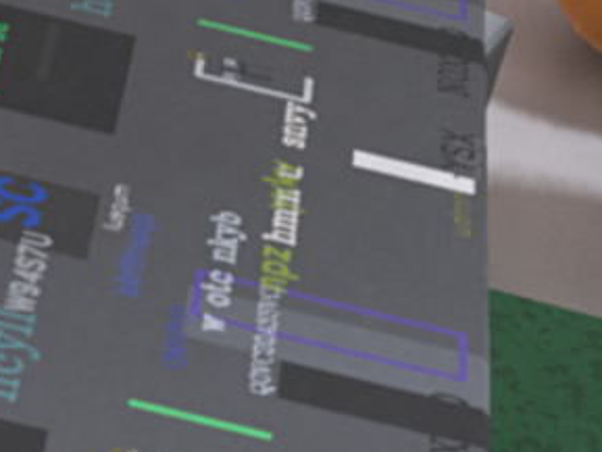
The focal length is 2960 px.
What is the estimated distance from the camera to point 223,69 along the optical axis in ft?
1.037

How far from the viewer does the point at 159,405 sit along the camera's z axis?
0.848ft

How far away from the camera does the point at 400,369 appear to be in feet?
0.897

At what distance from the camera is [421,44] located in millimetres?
333

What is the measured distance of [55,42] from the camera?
31.2cm

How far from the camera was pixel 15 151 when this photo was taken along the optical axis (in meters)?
0.290
